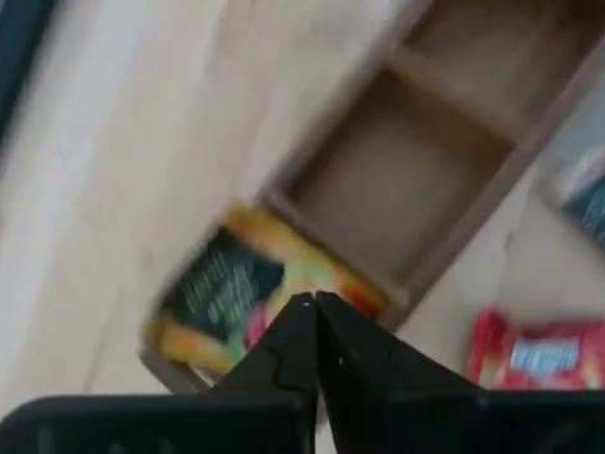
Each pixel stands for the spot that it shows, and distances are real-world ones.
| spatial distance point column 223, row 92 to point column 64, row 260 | 14cm |
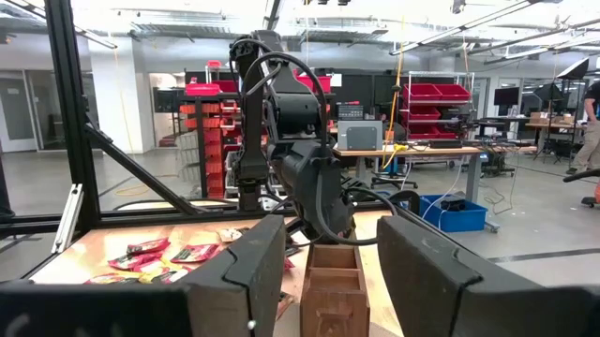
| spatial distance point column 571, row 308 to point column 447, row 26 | 560cm |
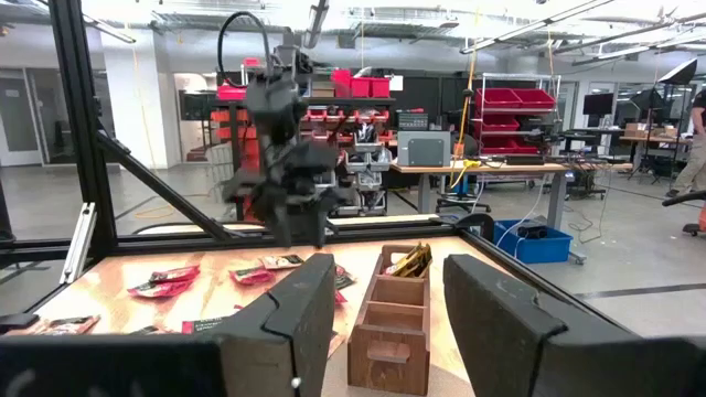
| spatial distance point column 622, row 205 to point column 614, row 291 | 272cm |
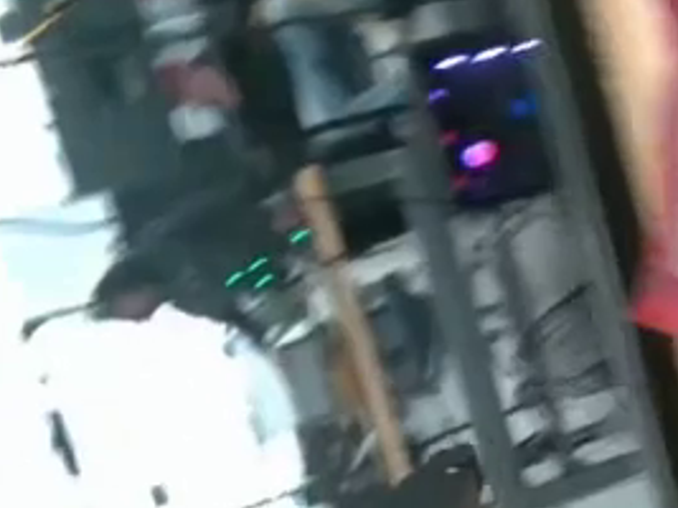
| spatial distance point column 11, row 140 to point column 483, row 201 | 176cm |
